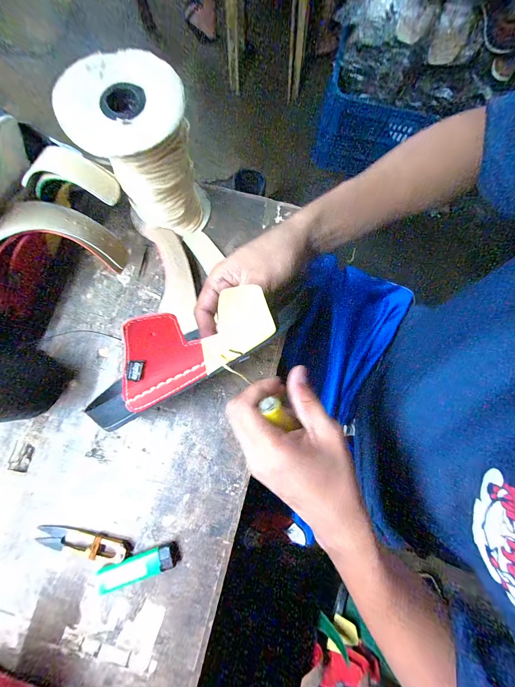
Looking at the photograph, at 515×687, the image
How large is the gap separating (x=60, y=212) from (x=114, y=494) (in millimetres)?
301

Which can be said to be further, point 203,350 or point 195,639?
point 195,639

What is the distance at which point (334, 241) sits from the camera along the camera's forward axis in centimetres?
27.4

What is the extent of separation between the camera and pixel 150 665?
0.27m

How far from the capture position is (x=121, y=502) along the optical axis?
0.29m

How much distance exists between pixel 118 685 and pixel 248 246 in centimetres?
45.0

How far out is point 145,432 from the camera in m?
0.31

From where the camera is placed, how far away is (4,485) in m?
0.30

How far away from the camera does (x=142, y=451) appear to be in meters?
0.30

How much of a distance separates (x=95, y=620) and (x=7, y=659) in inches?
3.49

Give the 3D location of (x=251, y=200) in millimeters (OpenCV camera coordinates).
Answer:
(-8, -193, 358)

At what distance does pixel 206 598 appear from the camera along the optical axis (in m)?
0.28

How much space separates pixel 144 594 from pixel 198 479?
0.12 m

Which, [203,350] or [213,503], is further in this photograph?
[213,503]

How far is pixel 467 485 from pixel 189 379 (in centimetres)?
35.4

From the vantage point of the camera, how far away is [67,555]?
281mm

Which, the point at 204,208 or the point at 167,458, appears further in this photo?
the point at 204,208

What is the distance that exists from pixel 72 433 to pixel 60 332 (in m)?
0.12

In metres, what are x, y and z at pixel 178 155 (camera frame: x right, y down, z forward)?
(-0.076, -0.182, 0.255)

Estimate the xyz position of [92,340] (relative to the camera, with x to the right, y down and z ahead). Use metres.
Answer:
(-0.204, -0.004, 0.325)

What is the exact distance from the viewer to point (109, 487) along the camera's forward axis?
29.6 cm
